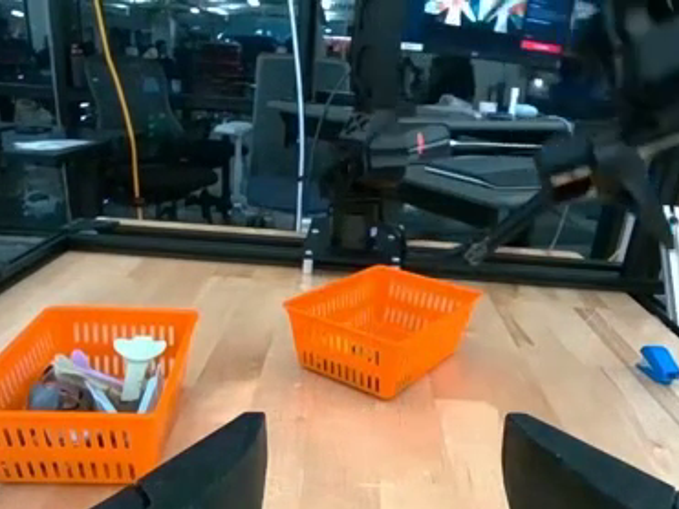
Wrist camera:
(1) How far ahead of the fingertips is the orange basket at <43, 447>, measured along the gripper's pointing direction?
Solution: 191 mm along the approach axis.
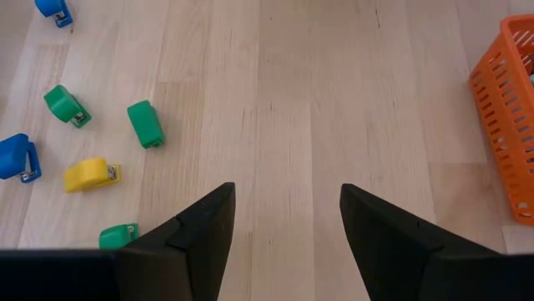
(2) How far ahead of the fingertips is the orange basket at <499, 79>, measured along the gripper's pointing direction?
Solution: 110 mm along the approach axis.
